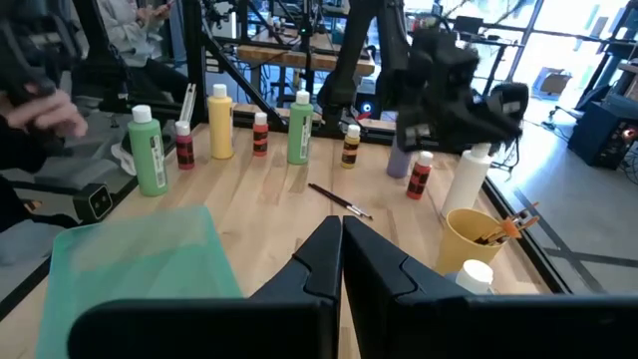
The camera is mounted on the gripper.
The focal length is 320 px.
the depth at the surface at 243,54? Approximately 180.5 cm.
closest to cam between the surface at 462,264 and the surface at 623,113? The nearer one is the surface at 462,264.
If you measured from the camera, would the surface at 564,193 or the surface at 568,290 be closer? I'd say the surface at 568,290.
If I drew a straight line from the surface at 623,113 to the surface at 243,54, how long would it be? Around 311.5 cm.
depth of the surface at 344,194 Looks like 66.4 cm.
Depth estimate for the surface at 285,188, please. Roughly 65.9 cm.
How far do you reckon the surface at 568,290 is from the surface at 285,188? Estimated: 49.7 cm.
